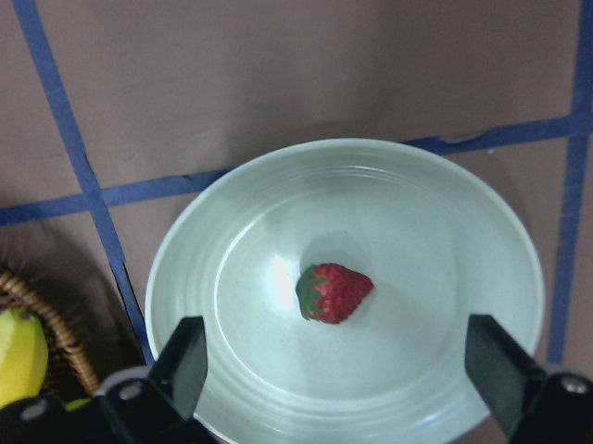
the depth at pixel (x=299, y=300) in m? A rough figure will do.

Roughly 0.21 m.

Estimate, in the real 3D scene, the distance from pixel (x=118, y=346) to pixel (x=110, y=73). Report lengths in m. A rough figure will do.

Roughly 0.15 m.

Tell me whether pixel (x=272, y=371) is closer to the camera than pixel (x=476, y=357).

No.

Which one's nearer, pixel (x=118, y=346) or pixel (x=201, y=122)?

Pixel (x=201, y=122).

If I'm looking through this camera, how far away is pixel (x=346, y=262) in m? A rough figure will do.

Roughly 0.22 m.

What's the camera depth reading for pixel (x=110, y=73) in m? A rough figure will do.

Roughly 0.19 m.

